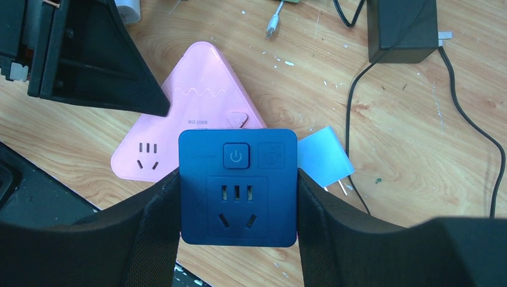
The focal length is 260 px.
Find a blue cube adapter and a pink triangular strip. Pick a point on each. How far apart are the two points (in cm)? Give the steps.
Blue cube adapter: pixel (238, 206), depth: about 12.3 cm
Pink triangular strip: pixel (198, 119), depth: about 20.5 cm
Offset in the image plane: about 6.0 cm
Depth offset = 20.5 - 12.3 = 8.2 cm
Distance = sqrt(offset in the image plane^2 + depth offset^2) = sqrt(6.0^2 + 8.2^2) = 10.2 cm
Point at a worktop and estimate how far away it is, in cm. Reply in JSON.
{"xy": [406, 180], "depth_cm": 22.0}
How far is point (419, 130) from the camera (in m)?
0.224
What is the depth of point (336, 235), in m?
0.074
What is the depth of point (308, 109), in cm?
23.6
